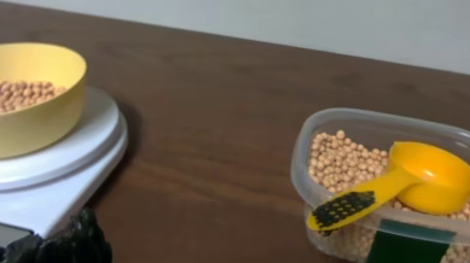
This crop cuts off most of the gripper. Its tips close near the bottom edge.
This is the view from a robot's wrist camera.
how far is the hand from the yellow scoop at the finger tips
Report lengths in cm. around 21.0 centimeters
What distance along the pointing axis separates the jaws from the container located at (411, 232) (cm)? around 11.0 centimeters
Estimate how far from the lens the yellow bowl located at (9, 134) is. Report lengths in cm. around 26.2 centimeters
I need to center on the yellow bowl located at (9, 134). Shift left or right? left
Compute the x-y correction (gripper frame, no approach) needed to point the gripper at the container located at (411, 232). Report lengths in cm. right 6.9 centimeters and down 9.3 centimeters
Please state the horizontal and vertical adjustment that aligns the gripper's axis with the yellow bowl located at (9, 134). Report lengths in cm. left 19.3 centimeters and down 5.4 centimeters
